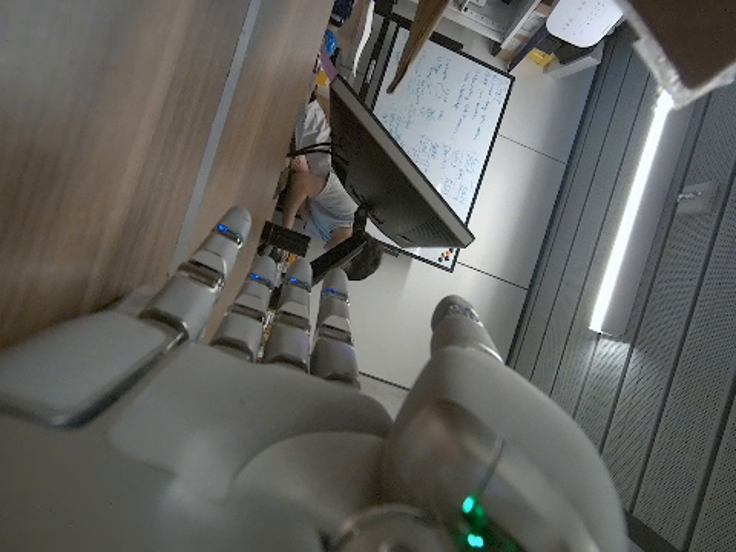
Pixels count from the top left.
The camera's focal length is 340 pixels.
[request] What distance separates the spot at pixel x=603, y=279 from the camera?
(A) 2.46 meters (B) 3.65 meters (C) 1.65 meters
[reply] (C)
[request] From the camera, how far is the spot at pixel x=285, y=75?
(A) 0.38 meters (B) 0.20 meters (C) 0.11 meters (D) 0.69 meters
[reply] (A)
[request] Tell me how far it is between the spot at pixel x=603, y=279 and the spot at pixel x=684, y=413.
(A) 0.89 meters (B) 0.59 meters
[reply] (B)
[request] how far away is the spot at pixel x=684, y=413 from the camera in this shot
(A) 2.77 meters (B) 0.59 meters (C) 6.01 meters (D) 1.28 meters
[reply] (D)
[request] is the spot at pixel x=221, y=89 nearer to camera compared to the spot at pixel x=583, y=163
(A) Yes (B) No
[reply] (A)
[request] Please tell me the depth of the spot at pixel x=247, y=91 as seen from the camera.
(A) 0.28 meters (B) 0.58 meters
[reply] (A)
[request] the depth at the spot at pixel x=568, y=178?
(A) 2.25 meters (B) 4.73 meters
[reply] (A)
